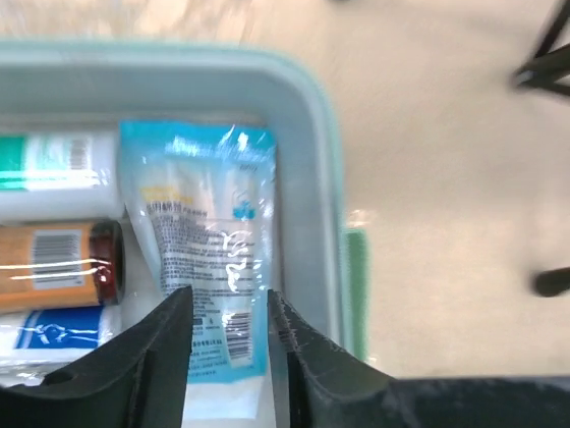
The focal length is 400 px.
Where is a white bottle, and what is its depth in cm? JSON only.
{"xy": [35, 175], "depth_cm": 18.3}
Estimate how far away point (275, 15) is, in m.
0.255
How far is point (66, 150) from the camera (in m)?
0.186
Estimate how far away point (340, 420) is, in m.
0.046
